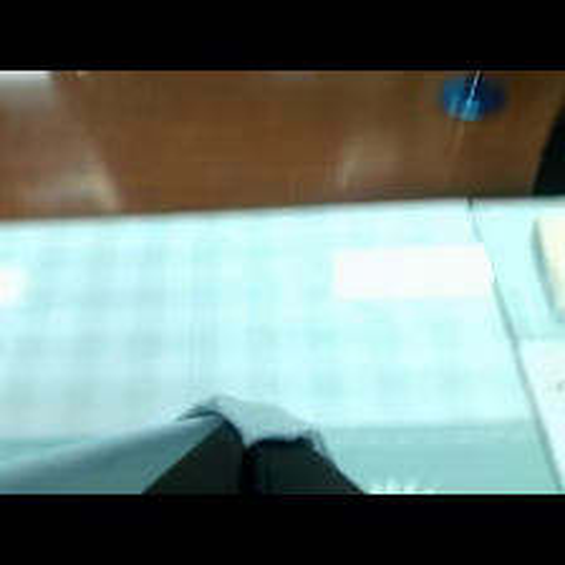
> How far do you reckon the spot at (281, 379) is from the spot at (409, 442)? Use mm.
Around 169 millimeters.
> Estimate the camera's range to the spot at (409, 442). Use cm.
Roughly 66.6 centimeters.
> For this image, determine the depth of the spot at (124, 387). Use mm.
It's about 736 millimeters away.
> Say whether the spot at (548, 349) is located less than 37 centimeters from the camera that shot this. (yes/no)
No.
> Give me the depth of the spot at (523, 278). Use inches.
Maybe 31.1 inches.
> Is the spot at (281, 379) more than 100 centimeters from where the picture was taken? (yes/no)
No.
